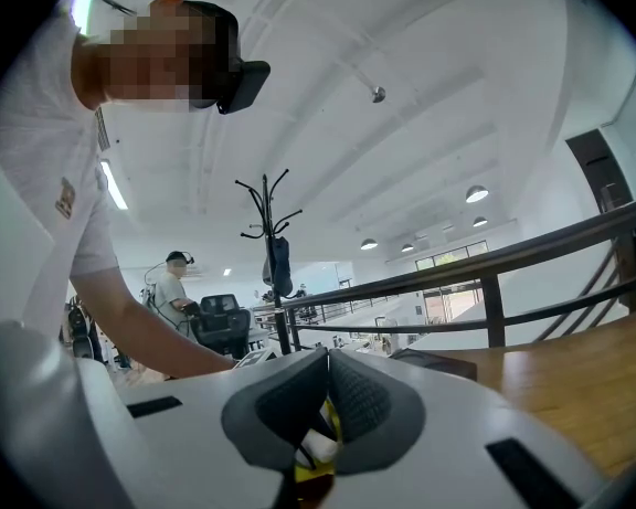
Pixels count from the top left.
Tell me the distance between the surface at x=448, y=155 and the coat stand at x=272, y=245. Roughly is fine. Say it as you would aloud. -> Five hundred twenty-nine centimetres
Find the depth of the coat stand at x=272, y=245. Roughly is fine. Say it as you would aloud. -> Ninety-three centimetres
How much distance separates the camera from the surface at x=437, y=138? Roughly is fine. Say it as you would aloud. -> Three hundred eleven centimetres
Does the surface at x=191, y=246 lie beyond 240 centimetres of the camera? Write 1 for yes and 0 for no. -> 1
please estimate depth for the surface at x=307, y=267
Roughly is fine. Say it as you would aloud. -> Six hundred fifty-eight centimetres
How far is the surface at x=410, y=239 located from the surface at x=307, y=267? Roughly is fine. Say it as you would aloud. -> Five hundred three centimetres
